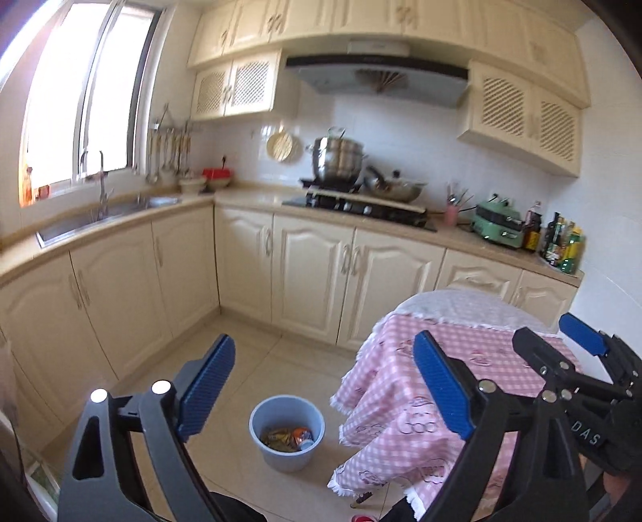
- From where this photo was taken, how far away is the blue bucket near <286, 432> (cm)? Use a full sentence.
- In camera coordinates, the blue bucket near <286, 432> has a depth of 76.3 cm.
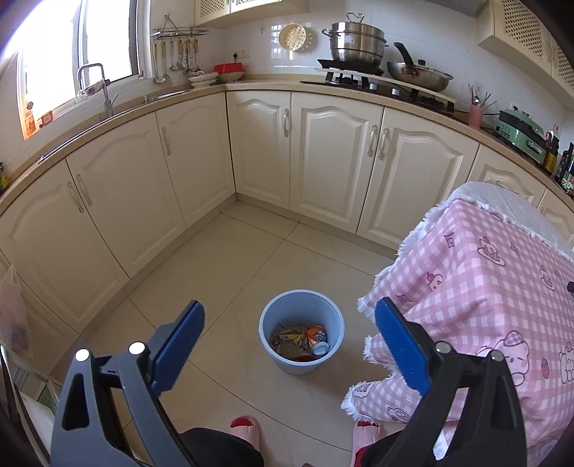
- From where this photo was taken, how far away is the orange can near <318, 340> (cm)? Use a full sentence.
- In camera coordinates, the orange can near <318, 340> has a depth of 69.1 cm.
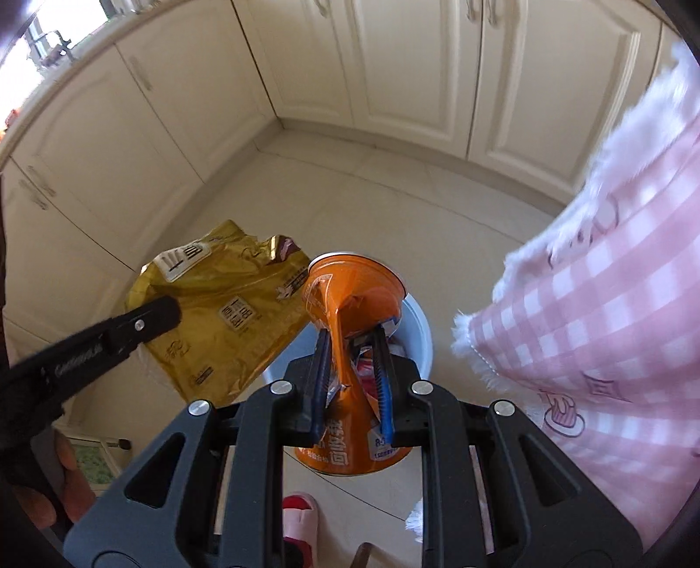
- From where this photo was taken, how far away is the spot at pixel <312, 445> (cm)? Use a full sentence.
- In camera coordinates, the spot at pixel <312, 445> has a depth of 6.7 cm.
